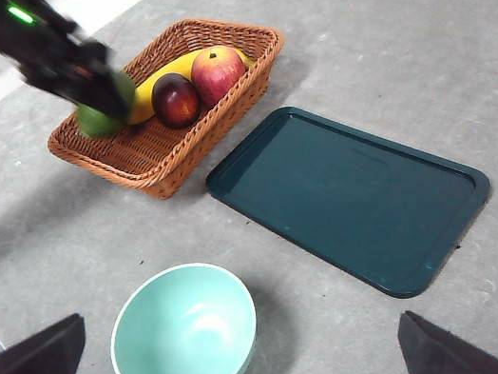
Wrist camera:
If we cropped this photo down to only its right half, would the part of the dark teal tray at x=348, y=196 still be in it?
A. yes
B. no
A
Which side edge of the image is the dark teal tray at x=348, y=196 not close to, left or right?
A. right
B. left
B
